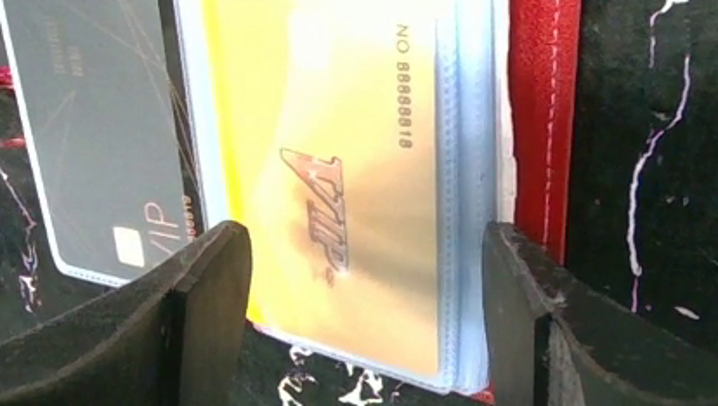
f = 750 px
Operator: Which sits closer to the camera, point 567,325 or point 25,221, in this frame?
Robot: point 567,325
Operator: Which sits closer to the camera, point 111,212 or point 548,153, in this frame?
Robot: point 548,153
Operator: how far apart point 427,221 and point 389,66
(Unit: millimeters) Leave out the unit.
Robot: 32
Operator: Looking at this photo, what's the depth of point 443,14 in millimeters? Leave out the unit.
Robot: 132
Operator: Tell me the distance between the camera and point 427,221. (Unit: millimeters) Leave out the unit.
Robot: 152
Operator: How distant is point 443,14 from point 111,212 in millimeters? Leave out the unit.
Robot: 115
Operator: What depth would a depth sensor at the camera report for point 389,66 in millimeters? Leave out the unit.
Robot: 142
Operator: How far does point 548,153 sit from point 567,325 in millimeters? Leave out the unit.
Robot: 60
